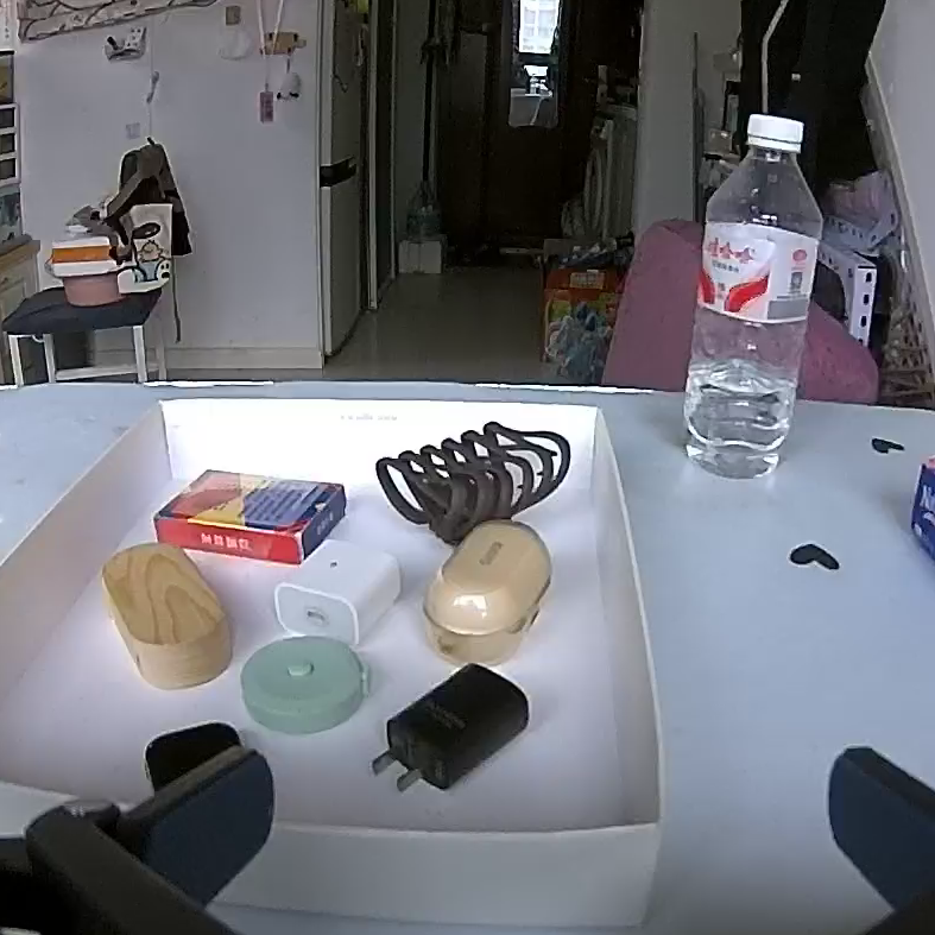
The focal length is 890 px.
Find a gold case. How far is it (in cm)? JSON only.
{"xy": [486, 593], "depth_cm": 35.7}
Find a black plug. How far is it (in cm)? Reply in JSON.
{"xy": [455, 722], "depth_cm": 30.7}
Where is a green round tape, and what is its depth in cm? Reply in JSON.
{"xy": [303, 684], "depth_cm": 33.4}
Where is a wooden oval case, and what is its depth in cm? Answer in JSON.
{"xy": [166, 612], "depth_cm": 35.2}
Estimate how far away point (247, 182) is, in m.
2.605
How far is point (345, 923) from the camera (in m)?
0.252
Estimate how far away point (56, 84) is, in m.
2.350
